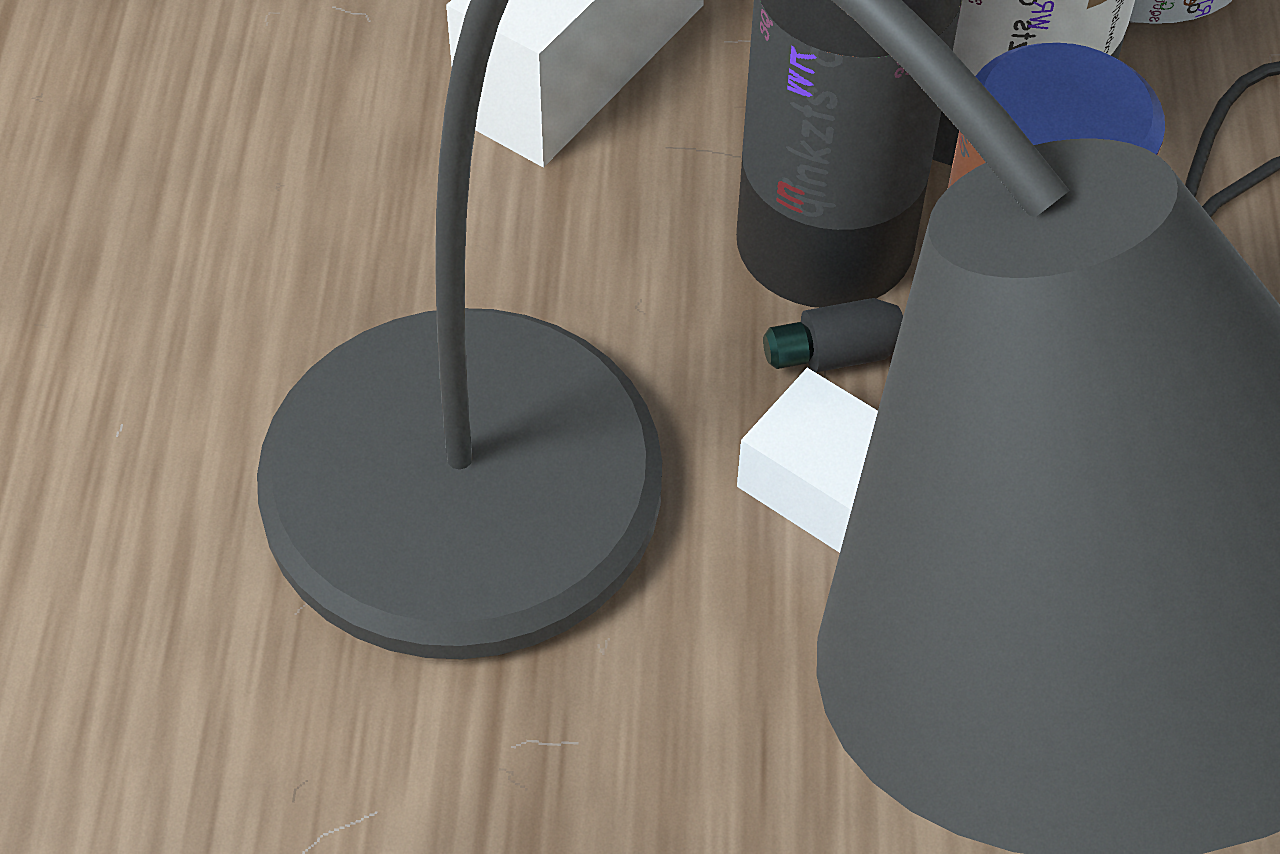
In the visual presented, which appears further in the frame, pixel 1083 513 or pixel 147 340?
pixel 147 340

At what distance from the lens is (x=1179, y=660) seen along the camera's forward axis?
331 mm

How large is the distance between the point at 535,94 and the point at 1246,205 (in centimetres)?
24.4

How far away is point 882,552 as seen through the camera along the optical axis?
1.178 ft

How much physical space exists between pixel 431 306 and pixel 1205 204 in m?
0.263

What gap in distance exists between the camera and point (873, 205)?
2.099 ft

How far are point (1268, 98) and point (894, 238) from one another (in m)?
0.170

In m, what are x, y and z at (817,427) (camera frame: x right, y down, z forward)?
(0.053, 0.000, 0.622)

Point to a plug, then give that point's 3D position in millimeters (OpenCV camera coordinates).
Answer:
(836,336), at (62, -28, 651)

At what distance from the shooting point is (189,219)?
69.9 cm

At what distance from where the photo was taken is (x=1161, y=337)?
32.2 centimetres

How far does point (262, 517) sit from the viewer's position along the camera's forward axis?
0.616 meters

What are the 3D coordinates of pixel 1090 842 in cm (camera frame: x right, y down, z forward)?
(7.4, 6.8, 34.2)

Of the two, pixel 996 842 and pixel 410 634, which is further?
pixel 410 634

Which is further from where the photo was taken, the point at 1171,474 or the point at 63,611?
the point at 63,611

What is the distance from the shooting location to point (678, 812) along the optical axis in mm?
579

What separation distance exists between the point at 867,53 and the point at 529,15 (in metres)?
0.141

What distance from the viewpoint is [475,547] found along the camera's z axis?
1.988ft
